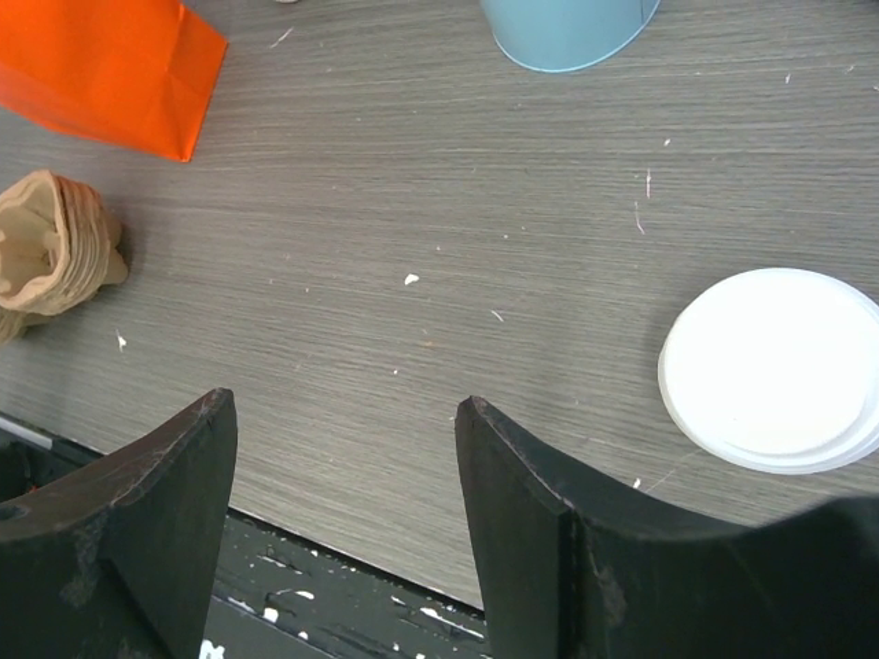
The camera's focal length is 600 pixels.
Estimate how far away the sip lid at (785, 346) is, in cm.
26.9
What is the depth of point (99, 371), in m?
0.54
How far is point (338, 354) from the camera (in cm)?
42.2
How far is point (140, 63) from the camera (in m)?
0.45
